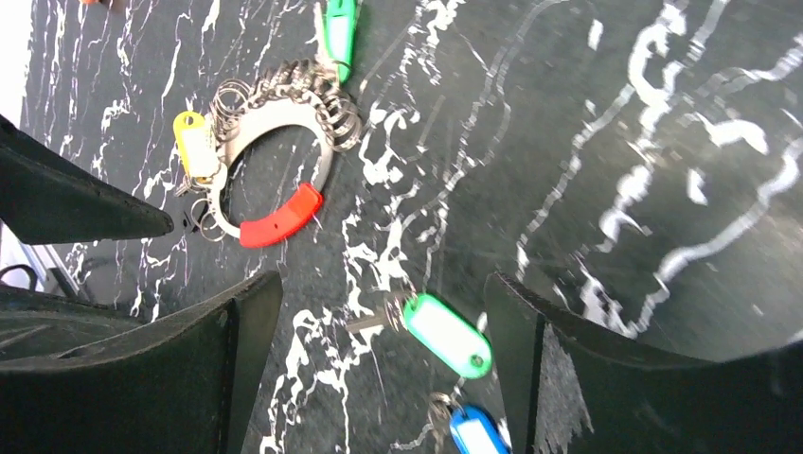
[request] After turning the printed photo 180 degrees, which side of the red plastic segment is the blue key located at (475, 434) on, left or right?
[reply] left
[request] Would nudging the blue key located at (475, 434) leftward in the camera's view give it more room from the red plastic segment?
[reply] no
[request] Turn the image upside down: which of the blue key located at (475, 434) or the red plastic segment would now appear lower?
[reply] the red plastic segment
